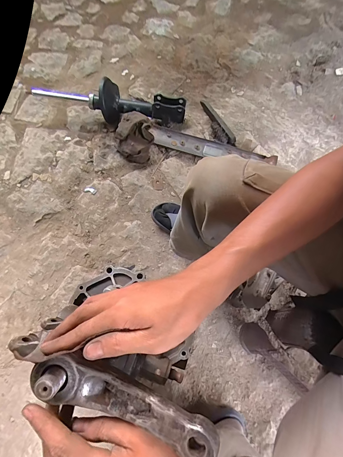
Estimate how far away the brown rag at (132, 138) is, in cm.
90.4
